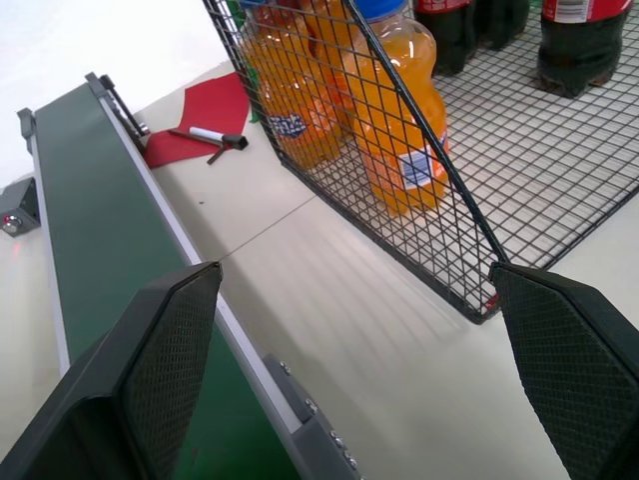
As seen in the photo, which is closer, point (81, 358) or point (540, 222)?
point (81, 358)

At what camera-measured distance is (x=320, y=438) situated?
146 millimetres

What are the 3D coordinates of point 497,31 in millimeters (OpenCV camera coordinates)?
(173, -204, 379)

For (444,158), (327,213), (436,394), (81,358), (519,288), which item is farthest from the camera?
(327,213)

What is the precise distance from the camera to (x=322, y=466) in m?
0.140

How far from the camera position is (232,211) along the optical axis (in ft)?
1.213

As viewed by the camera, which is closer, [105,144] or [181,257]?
[181,257]

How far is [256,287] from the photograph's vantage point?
30.4cm

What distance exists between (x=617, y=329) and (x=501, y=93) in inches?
13.75

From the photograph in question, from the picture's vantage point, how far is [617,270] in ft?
0.735

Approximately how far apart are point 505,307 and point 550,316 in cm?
2.2

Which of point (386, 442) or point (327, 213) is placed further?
point (327, 213)

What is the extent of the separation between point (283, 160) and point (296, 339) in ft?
0.629

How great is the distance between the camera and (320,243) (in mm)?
311

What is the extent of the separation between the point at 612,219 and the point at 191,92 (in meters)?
0.506

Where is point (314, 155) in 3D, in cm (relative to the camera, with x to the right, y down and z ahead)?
(-0.5, -7.8, 35.8)

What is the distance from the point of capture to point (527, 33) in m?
0.408

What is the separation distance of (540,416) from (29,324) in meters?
0.433

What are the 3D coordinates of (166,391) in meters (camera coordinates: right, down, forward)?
(-0.027, 0.026, 0.068)

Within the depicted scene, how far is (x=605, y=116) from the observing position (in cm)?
30.2

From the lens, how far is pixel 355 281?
278 mm

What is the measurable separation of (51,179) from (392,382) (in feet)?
1.179

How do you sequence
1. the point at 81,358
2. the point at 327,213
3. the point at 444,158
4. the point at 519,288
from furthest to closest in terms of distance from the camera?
the point at 327,213 > the point at 444,158 > the point at 519,288 > the point at 81,358
